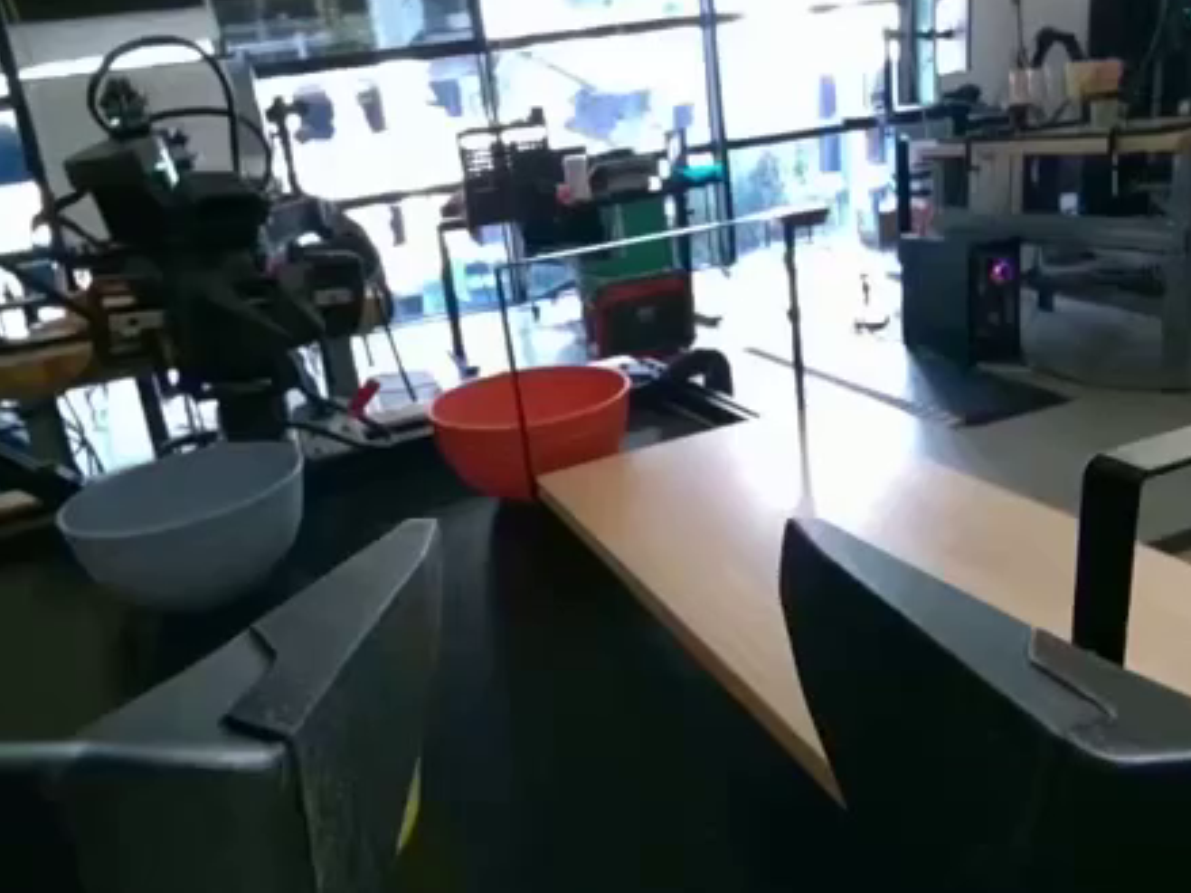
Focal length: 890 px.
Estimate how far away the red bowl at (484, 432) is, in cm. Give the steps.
Actual size ≈ 13.2 cm
Opposite edges: (443, 455), (628, 409)
Apparent size = √((628 - 443)² + (455 - 409)²) = 191 px
Depth = focal length · actual size / apparent size = 890 · 13.2 / 191 = 61.5 cm
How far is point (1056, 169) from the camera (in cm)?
323.6
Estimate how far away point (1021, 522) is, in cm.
41.7
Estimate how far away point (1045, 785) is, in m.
0.060
